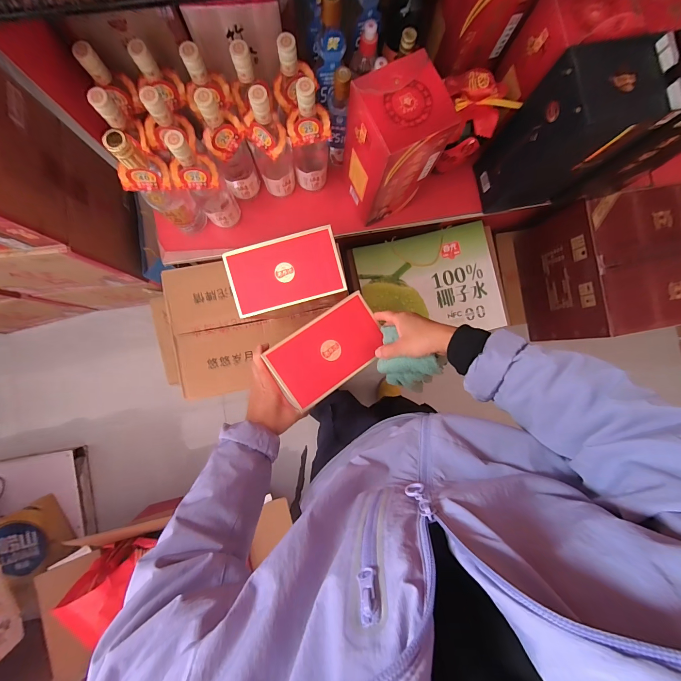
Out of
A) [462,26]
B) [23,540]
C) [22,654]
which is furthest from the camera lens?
[23,540]

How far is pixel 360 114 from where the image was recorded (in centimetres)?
48.6

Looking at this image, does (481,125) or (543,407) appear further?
(481,125)

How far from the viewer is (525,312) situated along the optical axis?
1088 millimetres

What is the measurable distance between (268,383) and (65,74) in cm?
55.3

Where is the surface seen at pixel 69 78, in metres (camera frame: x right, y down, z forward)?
(-0.411, -0.397, 0.475)

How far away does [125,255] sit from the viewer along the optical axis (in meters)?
0.88

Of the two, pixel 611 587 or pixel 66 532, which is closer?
pixel 611 587

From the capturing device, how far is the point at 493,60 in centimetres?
64.0

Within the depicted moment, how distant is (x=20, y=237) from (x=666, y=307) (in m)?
1.46

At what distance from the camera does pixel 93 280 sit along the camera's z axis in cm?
88.4

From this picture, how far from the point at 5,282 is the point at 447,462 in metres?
1.26

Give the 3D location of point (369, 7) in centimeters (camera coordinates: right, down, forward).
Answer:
(5.0, -57.7, 54.1)

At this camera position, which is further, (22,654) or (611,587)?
(22,654)

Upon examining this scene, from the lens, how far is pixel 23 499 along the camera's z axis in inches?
44.67

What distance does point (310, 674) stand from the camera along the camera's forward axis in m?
0.14

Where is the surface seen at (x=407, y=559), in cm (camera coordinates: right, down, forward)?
(3.5, 11.5, 16.5)

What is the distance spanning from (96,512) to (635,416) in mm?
1678

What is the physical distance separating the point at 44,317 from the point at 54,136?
0.81 m

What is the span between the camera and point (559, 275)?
0.91 m

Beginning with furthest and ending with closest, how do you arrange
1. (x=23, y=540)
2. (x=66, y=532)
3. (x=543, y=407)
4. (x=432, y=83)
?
1. (x=66, y=532)
2. (x=23, y=540)
3. (x=432, y=83)
4. (x=543, y=407)

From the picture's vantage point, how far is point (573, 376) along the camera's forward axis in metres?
0.31

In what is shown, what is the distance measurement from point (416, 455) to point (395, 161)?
0.43 m
